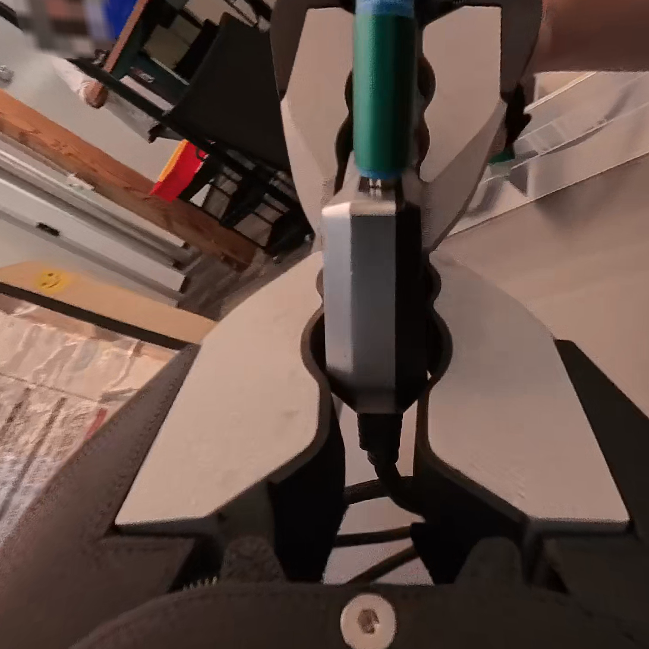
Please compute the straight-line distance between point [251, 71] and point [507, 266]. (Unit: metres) ~0.916 metres
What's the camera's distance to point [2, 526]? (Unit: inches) I'd say 15.4 inches.
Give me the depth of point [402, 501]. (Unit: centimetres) About 11.2 centimetres from the camera.
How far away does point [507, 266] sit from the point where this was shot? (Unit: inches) Approximately 16.5 inches.
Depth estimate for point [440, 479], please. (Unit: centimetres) That's 7.0 centimetres.
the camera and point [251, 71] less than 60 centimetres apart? No
